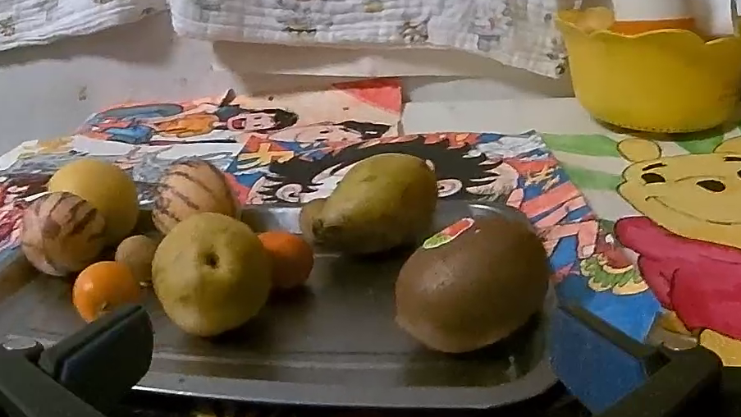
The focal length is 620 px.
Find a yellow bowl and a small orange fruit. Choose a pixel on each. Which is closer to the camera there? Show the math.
Yellow bowl: pixel (669, 79), depth ≈ 46.1 cm
Small orange fruit: pixel (290, 253), depth ≈ 30.5 cm
Compare the depths: 30.5 < 46.1
Answer: small orange fruit
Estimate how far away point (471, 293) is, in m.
0.221
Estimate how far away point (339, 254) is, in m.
0.345
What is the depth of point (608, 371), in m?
0.097
